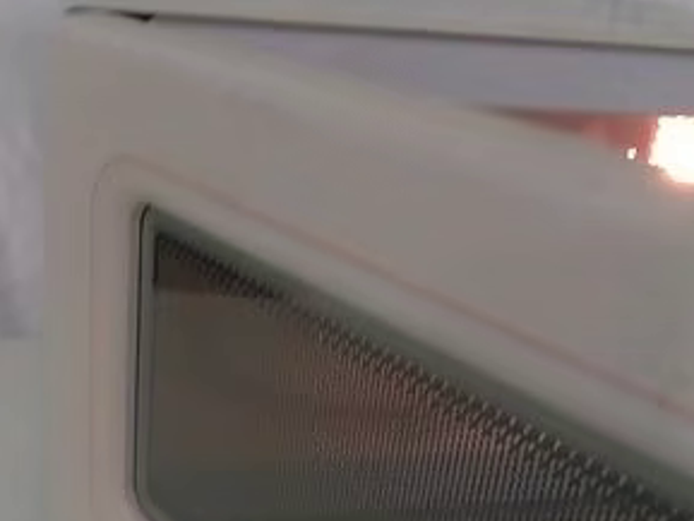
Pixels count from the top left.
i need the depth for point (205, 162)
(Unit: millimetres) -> 285mm, roughly.
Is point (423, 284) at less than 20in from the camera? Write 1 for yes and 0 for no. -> 1
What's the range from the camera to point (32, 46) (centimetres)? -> It's about 66.0cm away.
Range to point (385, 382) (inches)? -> Roughly 9.7in from the viewpoint.
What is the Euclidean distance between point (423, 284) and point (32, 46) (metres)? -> Somewhere around 0.518m.
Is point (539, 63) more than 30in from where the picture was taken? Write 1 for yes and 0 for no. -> 0
